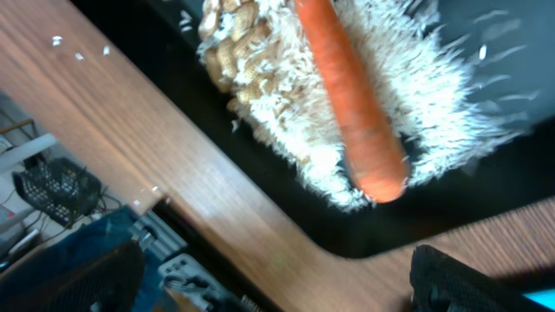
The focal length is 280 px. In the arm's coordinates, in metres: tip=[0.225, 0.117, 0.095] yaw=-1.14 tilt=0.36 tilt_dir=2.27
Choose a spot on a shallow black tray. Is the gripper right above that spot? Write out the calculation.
Shallow black tray: pixel (512, 182)
Spot straight below the gripper: (330, 137)
Offset right in the picture ≈ 0.089 m
Offset up in the picture ≈ 0.001 m
Picture right, in the arm's axes = (cos(yaw), sin(yaw)) = (cos(-1.14), sin(-1.14)) = (0.418, -0.909)
Picture up, in the arm's axes = (-sin(yaw), cos(yaw)) = (0.909, 0.418)
Move = offset right · picture right + offset up · picture up = 0.089 · (0.418, -0.909) + 0.001 · (0.909, 0.418) = (0.038, -0.080) m
Target = tip + move = (0.225, 0.117) + (0.038, -0.080) = (0.263, 0.037) m
Length of the move = √(0.038² + (-0.080)²) = 0.089 m
Lined up (within 0.02 m)? 0.089 ≥ 0.02, so no
